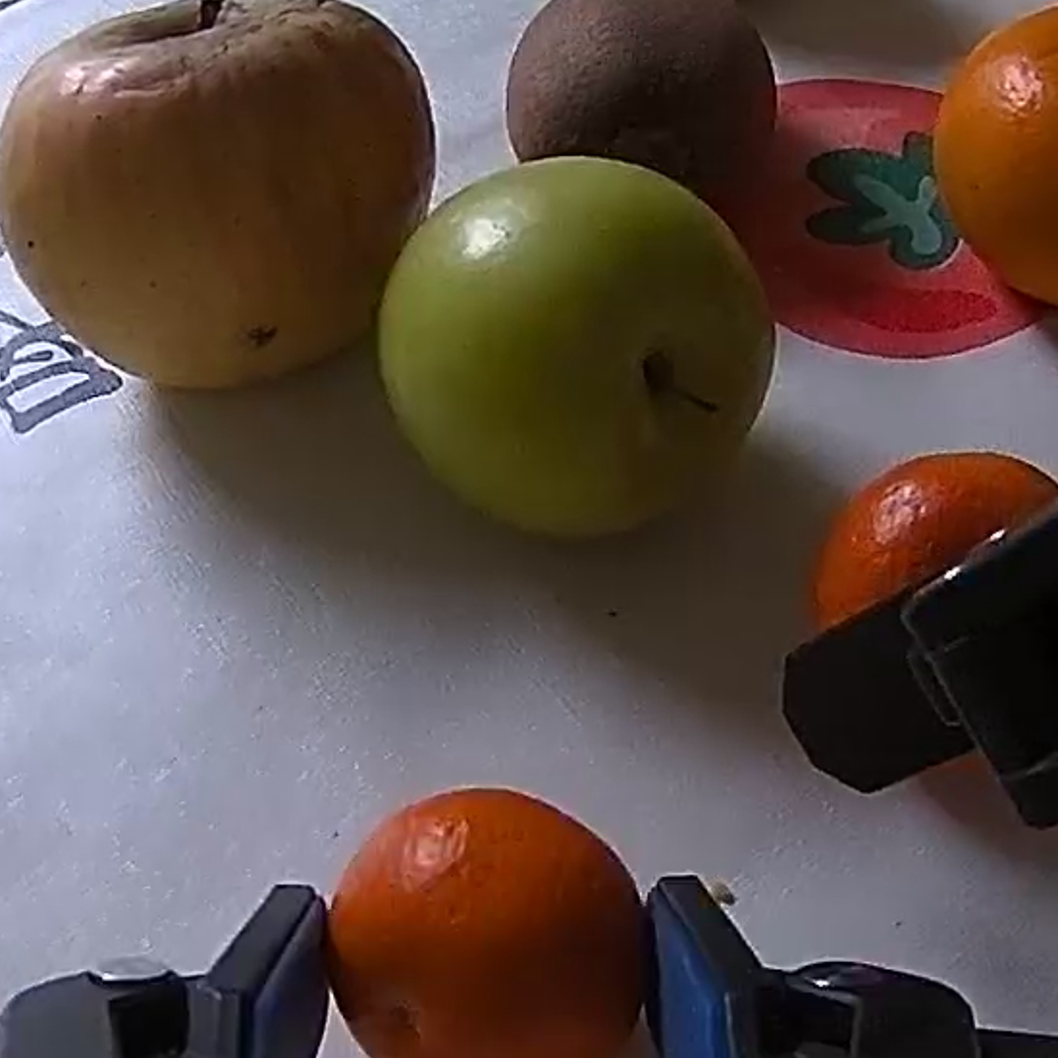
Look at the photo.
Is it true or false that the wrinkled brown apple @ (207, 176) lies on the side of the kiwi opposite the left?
False.
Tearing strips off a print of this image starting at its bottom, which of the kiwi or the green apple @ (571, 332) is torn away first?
The green apple.
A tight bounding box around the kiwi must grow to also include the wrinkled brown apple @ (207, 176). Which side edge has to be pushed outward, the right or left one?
Left.
